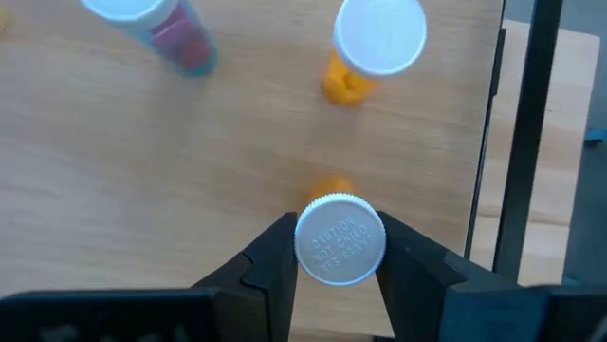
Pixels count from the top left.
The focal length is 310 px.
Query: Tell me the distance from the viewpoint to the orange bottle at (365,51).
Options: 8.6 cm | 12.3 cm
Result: 8.6 cm
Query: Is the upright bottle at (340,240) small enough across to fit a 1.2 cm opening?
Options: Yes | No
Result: No
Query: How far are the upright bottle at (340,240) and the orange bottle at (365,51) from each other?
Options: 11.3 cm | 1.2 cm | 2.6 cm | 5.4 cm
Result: 5.4 cm
